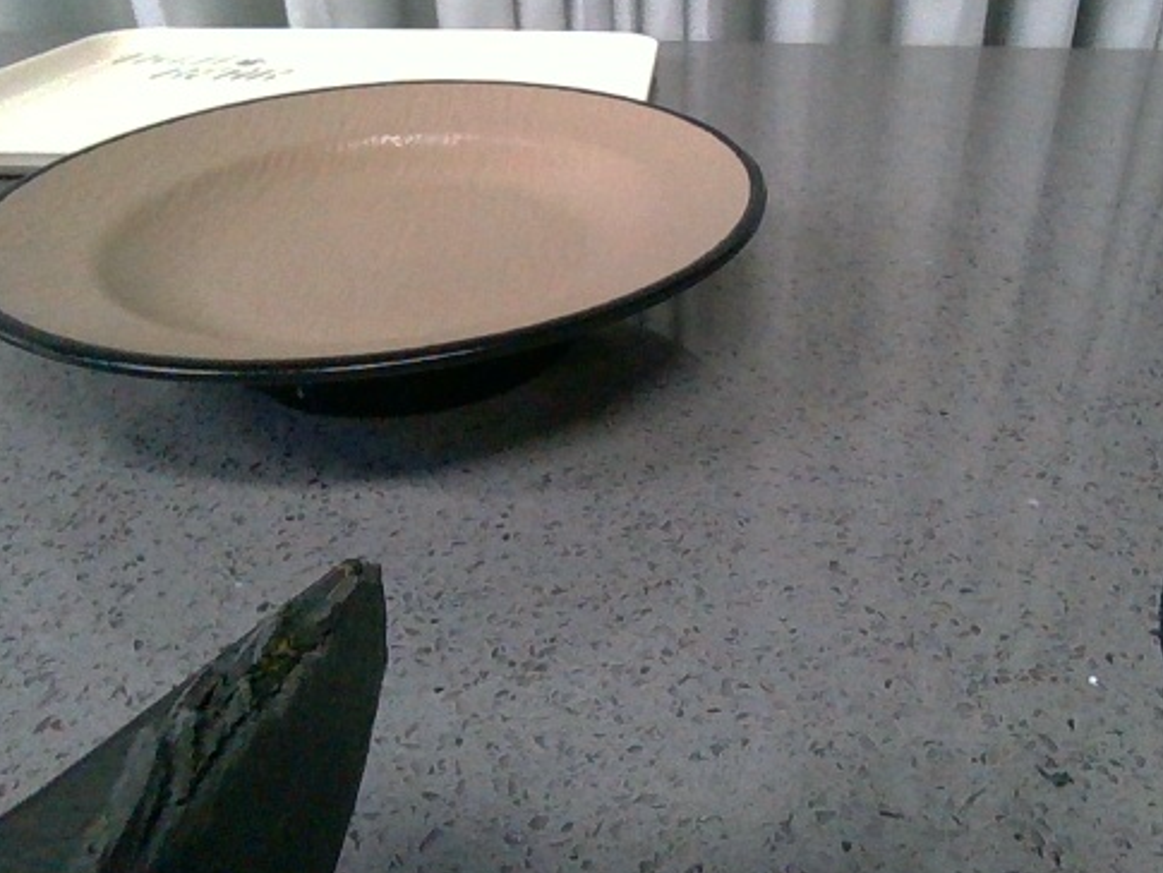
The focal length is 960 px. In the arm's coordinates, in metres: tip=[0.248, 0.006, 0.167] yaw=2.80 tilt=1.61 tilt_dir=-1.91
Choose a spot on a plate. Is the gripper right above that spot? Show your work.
Plate: at (365, 221)
Spot straight below the gripper: below the picture
Offset right in the picture ≈ -0.118 m
Offset up in the picture ≈ 0.239 m
Picture right, in the arm's axes = (cos(yaw), sin(yaw)) = (cos(2.80), sin(2.80)) = (-0.942, 0.335)
Picture up, in the arm's axes = (-sin(yaw), cos(yaw)) = (-0.335, -0.942)
Move = offset right × picture right + offset up × picture up = -0.118 × (-0.942, 0.335) + 0.239 × (-0.335, -0.942) = (0.031, -0.265) m
Goal = tip + move = (0.248, 0.006) + (0.031, -0.265) = (0.279, -0.259) m
Length of the move = √(0.031² + (-0.265)²) = 0.267 m
Lined up (within 0.02 m)? 0.267 ≥ 0.02, so no
